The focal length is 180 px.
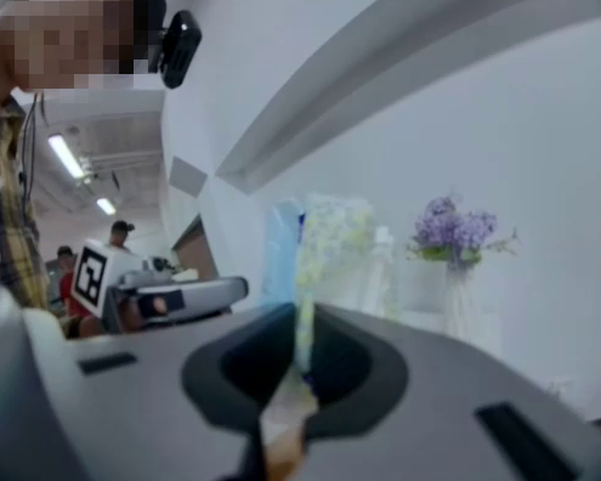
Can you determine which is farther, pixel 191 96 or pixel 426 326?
pixel 191 96

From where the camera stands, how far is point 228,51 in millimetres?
487

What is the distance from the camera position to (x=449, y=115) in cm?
28.4

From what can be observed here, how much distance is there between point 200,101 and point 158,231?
542.1 centimetres

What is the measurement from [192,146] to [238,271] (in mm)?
683

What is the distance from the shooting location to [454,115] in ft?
0.909

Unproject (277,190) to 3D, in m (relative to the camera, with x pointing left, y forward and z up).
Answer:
(0.101, 0.775, 0.220)

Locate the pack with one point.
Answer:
(319, 243)

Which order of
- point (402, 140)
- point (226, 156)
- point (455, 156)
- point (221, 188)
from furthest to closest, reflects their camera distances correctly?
1. point (221, 188)
2. point (226, 156)
3. point (402, 140)
4. point (455, 156)

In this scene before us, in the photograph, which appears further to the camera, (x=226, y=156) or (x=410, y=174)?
(x=226, y=156)

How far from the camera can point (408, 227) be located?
443 millimetres

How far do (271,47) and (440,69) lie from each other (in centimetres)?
46.2

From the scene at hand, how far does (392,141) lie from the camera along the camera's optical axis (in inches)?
15.69

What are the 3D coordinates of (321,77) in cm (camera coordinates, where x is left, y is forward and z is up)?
(-5.9, 37.9, 43.9)

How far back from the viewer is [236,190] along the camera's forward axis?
0.905 m

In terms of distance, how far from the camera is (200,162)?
0.799 metres

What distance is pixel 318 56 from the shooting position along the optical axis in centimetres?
30.0

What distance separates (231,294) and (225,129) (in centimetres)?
74.3
